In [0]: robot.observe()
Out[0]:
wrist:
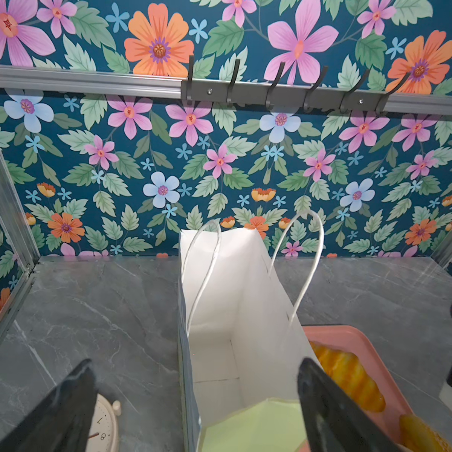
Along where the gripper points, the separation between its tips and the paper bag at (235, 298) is 0.27 metres.
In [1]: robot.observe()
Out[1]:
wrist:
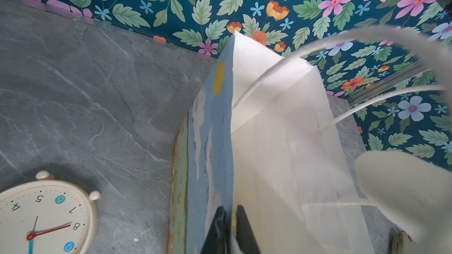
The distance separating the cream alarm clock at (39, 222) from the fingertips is 0.28 metres.
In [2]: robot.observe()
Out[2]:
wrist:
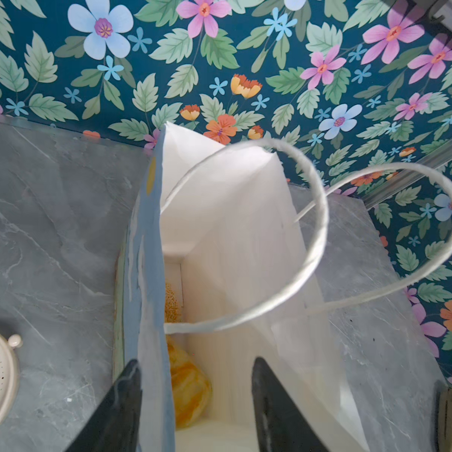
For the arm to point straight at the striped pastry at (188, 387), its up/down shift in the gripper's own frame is 0.19 metres down.
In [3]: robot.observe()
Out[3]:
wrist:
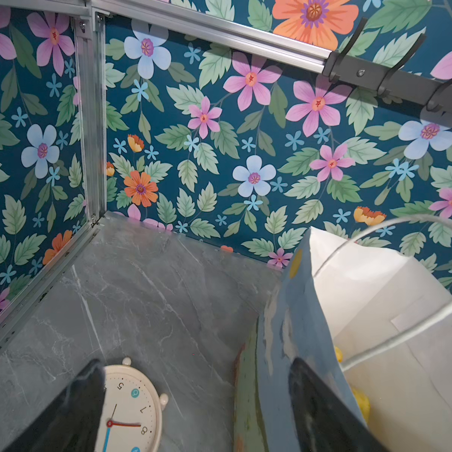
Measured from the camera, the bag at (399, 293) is 0.26 metres away.
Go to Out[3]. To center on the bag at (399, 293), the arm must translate right.
